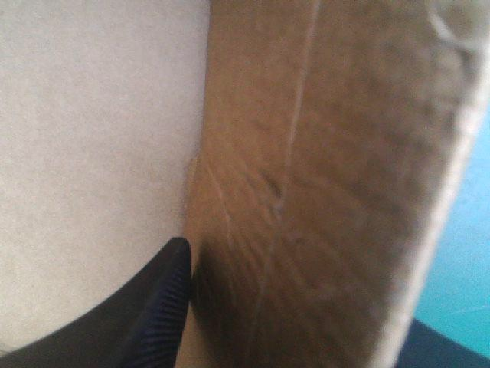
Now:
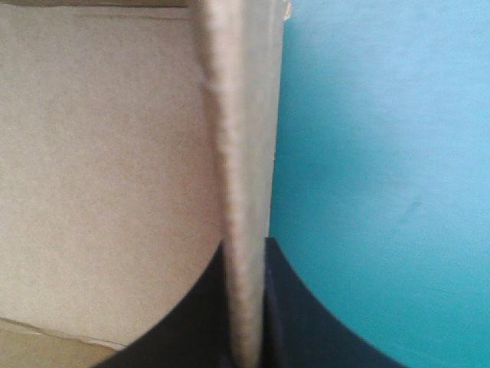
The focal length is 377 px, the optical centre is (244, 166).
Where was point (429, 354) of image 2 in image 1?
out of view
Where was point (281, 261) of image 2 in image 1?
on the gripper
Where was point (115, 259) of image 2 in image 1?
hidden
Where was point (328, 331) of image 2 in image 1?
on the gripper
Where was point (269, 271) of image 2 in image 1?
on the gripper
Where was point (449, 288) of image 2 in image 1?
out of view
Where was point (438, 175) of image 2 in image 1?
out of view
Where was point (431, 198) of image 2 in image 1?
out of view
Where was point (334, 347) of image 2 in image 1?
on the gripper
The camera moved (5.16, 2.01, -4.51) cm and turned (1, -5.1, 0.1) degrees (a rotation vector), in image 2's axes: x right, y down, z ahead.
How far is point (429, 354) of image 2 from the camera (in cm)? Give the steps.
In image 1: out of view, so can't triangulate
Estimated depth ≈ 19.6 cm
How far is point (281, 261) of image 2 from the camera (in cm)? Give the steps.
In image 1: it moves with the camera, so can't triangulate
Estimated depth ≈ 10.1 cm
